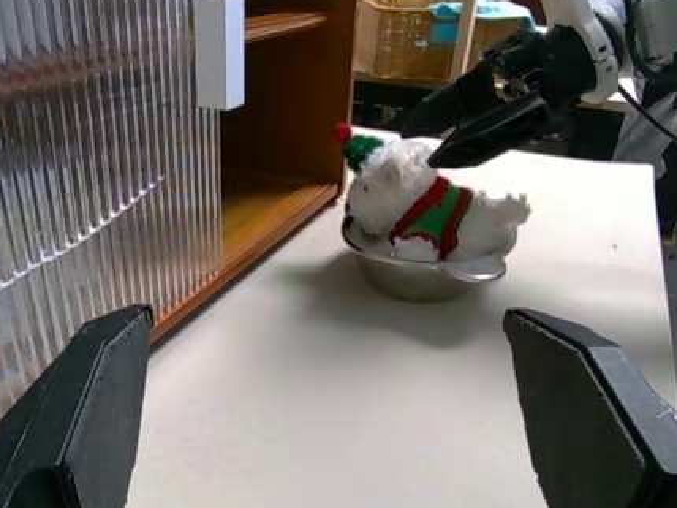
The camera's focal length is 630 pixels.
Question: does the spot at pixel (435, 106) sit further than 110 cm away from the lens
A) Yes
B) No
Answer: B

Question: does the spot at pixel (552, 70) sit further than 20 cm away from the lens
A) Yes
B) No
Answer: A

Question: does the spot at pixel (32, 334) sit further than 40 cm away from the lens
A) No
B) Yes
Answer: A

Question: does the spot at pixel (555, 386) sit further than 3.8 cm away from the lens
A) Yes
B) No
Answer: A

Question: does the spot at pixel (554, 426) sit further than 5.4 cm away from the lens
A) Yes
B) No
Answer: A

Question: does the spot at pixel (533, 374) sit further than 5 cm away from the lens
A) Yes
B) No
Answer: A

